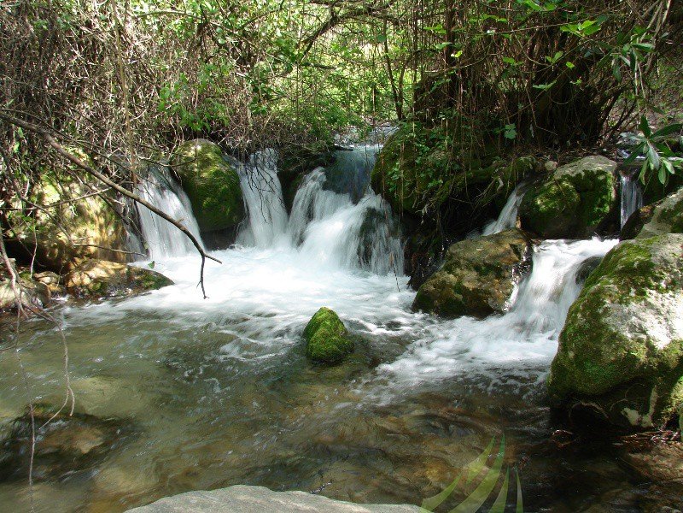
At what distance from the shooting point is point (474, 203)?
6367 millimetres

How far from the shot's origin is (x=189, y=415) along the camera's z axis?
12.0 feet

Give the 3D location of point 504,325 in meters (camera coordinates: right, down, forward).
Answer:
(1.66, 0.70, 4.91)

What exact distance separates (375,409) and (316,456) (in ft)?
2.23

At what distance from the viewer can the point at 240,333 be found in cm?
527

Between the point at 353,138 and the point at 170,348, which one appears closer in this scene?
the point at 170,348

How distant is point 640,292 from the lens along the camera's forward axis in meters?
3.06

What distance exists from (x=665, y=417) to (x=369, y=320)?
3.09 meters

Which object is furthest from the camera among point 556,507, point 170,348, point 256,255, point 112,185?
point 256,255

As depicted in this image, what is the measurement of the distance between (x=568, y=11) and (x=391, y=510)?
407 centimetres

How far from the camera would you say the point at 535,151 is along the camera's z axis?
6543mm

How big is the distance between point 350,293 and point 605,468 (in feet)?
13.6

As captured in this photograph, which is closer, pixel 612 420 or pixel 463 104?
pixel 612 420

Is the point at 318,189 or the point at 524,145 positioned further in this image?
the point at 318,189

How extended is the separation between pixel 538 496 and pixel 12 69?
19.8 ft

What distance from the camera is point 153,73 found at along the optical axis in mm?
5613

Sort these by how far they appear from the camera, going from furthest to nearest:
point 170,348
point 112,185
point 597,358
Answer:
point 170,348
point 597,358
point 112,185

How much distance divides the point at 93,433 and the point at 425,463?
7.59ft

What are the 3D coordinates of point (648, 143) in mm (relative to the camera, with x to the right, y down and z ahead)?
(1531, -564, 2402)

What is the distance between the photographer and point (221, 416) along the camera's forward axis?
3625 mm

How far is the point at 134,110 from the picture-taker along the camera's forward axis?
235 inches

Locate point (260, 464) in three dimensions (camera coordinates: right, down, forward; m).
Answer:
(-0.51, 1.30, 3.02)

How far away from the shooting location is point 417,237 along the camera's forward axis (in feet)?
22.6
